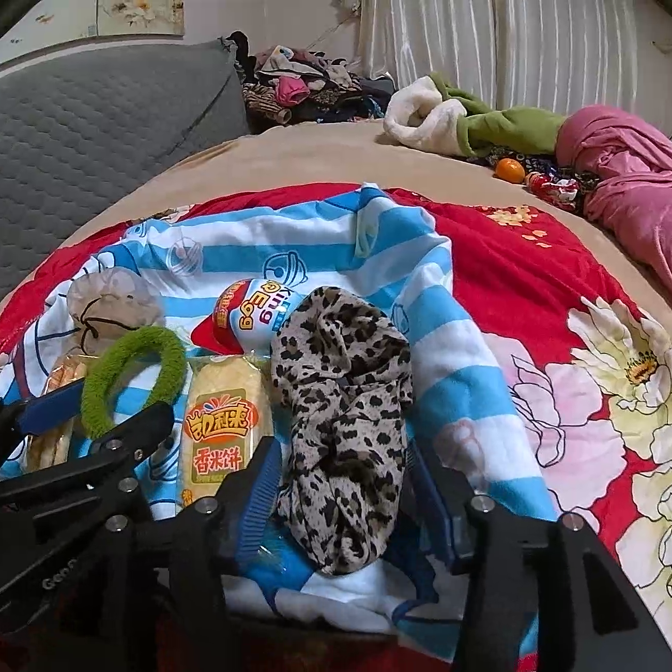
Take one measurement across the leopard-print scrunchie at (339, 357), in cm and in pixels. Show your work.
Physical size ≈ 4.1 cm
Edges: (291, 432), (405, 427)
Size in the image = √((405 - 291)² + (432 - 427)²) = 114 px
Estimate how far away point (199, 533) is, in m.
0.063
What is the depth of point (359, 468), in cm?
10.4
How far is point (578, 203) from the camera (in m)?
0.390
